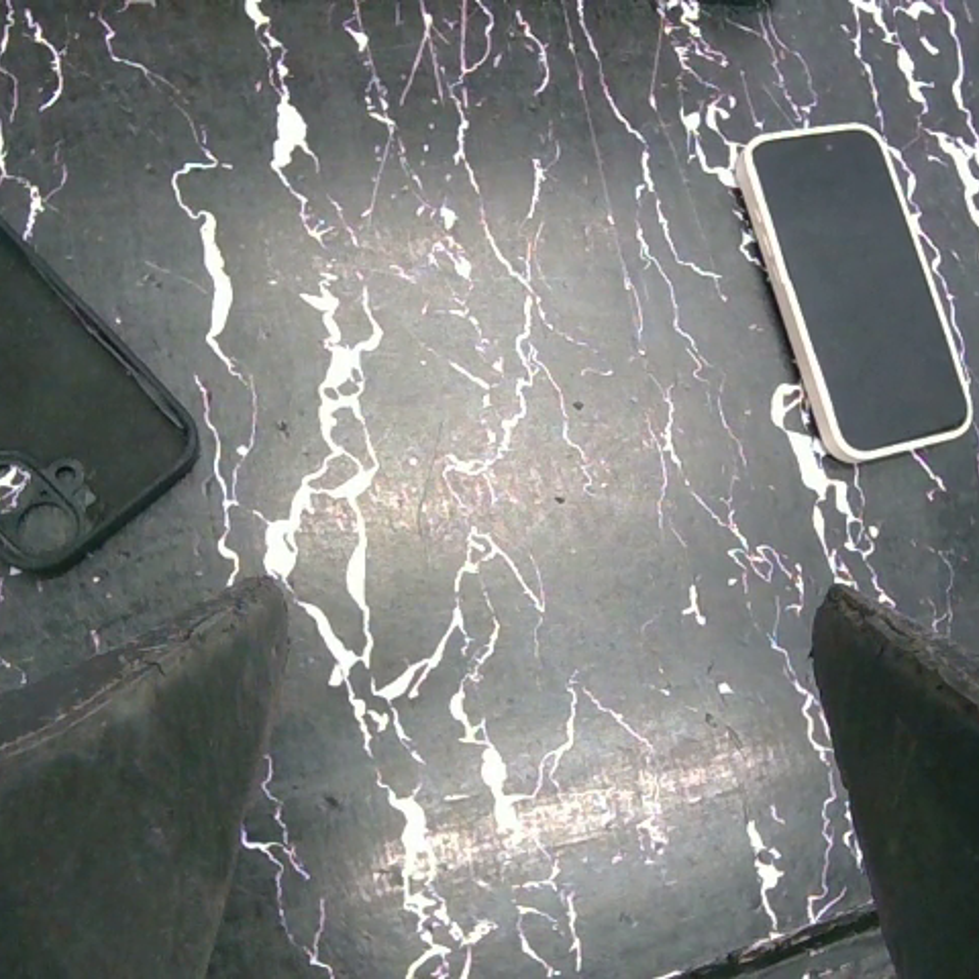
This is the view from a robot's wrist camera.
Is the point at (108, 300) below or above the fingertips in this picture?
above
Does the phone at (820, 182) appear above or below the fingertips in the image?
above
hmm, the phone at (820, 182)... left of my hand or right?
right
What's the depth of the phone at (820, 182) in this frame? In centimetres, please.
about 39.2 centimetres
